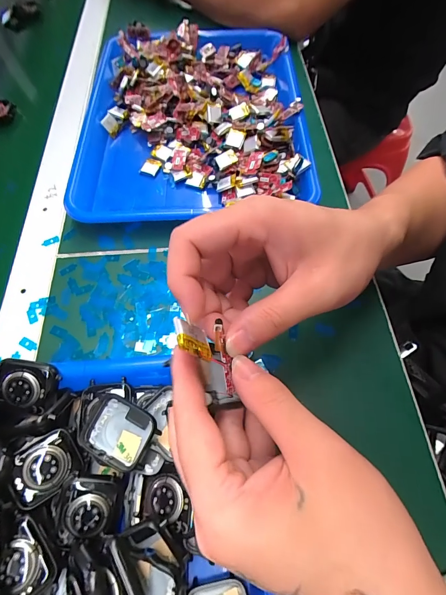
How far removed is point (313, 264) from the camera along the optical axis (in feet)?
0.542

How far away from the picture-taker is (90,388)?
0.226m

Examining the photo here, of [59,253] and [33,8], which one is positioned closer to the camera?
[59,253]

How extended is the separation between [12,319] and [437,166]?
0.410 m

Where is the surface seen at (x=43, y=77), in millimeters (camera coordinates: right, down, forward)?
(-613, -752, 1089)

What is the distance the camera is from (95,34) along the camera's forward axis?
18.75 inches

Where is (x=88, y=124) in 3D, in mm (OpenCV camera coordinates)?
(-151, -195, 357)

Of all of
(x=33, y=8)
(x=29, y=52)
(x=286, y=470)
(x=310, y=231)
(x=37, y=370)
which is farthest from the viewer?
(x=29, y=52)

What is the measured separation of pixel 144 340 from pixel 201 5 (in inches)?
21.23

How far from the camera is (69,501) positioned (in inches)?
7.64

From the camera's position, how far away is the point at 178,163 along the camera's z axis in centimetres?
34.9

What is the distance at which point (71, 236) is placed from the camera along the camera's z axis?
0.321m

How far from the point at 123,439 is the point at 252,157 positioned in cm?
28.1

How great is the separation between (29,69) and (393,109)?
45.11 inches

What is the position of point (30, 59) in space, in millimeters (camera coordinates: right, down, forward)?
(-631, -779, 1043)

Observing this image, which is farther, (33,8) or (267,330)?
(33,8)

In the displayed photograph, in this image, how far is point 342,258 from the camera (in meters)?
0.168

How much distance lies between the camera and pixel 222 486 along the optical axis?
0.406ft

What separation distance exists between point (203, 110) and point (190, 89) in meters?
0.042

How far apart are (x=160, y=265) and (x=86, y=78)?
0.337 meters

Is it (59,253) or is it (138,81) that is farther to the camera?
(138,81)

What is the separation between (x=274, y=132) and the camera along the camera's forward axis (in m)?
0.334

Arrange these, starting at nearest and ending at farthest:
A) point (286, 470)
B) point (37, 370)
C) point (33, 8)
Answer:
point (286, 470), point (37, 370), point (33, 8)
